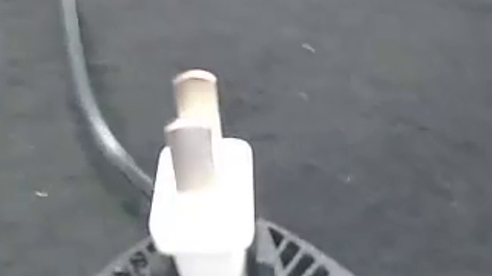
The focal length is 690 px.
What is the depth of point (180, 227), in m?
0.112
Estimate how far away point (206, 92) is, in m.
0.116
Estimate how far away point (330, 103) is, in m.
0.217
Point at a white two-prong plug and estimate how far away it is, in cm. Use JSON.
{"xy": [201, 200], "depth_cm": 11.2}
